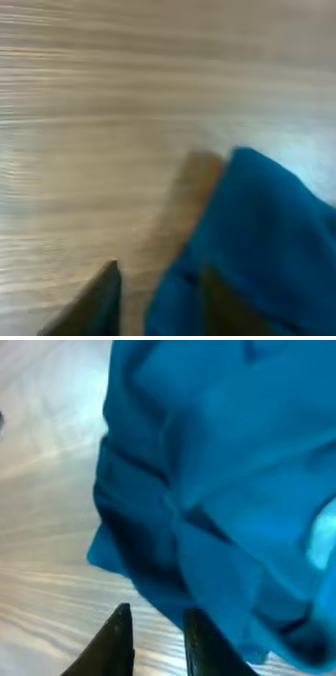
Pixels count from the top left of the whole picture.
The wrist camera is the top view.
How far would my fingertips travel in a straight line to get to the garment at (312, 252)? 0.15m from the fingertips.
